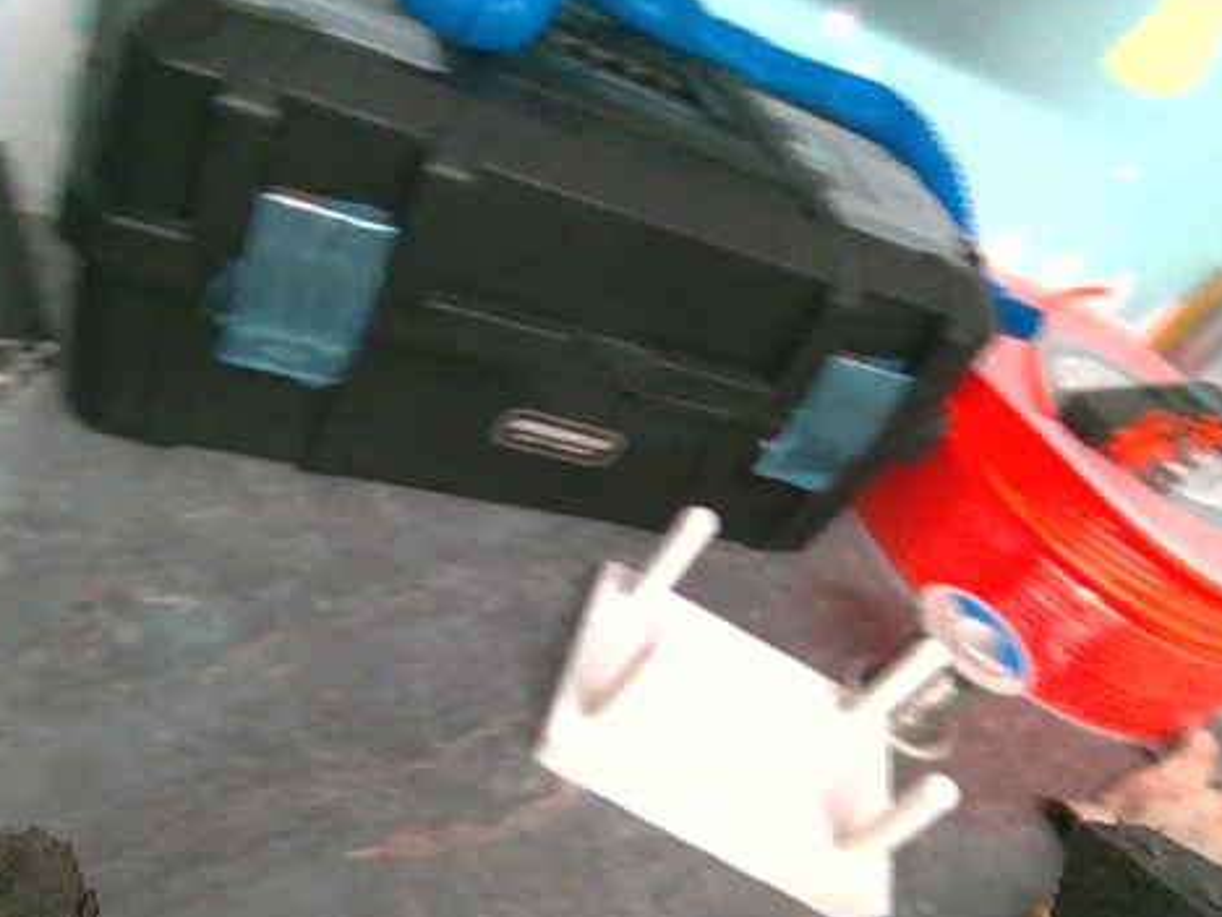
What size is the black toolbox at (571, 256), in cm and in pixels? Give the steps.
Physical size ≈ 39.6 cm
Endpoints: (72, 170), (993, 329)
Size in pixels = √((993 - 72)² + (329 - 170)²) = 935 px
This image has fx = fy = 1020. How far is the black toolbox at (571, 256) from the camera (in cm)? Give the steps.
Depth = focal length · physical size / size in pixels = 1020 · 39.6 / 935 = 43.2 cm
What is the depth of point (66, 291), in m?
0.486
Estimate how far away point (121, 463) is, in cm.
42.6
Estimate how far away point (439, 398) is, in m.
0.438
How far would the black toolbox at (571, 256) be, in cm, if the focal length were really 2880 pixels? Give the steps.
Depth = focal length · physical size / size in pixels = 2880 · 39.6 / 935 = 122.0 cm
